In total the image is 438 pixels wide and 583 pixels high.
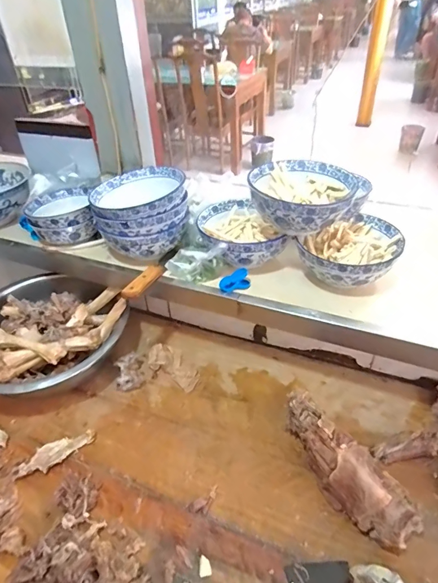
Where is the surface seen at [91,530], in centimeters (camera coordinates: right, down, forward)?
(-19.7, 37.0, 60.1)

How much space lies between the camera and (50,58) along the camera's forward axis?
2.757ft

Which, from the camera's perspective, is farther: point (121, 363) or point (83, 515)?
point (121, 363)

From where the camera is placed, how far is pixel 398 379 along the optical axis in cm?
80.8

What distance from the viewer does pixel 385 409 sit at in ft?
2.485

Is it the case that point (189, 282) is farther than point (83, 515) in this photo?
Yes

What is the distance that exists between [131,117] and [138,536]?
774 millimetres

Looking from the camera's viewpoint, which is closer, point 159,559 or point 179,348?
point 159,559

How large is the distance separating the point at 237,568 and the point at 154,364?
415mm

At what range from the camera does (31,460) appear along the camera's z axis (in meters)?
0.697

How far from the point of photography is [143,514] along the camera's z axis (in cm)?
63.1

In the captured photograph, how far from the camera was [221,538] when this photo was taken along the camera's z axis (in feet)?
1.964

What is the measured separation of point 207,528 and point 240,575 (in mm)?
80

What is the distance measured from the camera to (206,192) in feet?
2.809

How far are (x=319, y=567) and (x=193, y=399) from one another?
1.163 feet

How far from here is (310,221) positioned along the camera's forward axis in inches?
25.71

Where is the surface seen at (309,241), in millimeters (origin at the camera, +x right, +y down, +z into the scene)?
(178, -98, 761)

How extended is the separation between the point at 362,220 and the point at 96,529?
72.6cm

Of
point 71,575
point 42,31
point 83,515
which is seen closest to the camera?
point 71,575

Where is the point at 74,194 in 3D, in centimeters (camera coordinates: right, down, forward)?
(-35.3, -23.6, 94.5)

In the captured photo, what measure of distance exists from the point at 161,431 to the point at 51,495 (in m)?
0.212

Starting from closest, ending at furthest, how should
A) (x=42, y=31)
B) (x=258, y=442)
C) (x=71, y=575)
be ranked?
1. (x=71, y=575)
2. (x=258, y=442)
3. (x=42, y=31)

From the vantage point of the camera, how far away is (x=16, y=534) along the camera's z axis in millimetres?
597
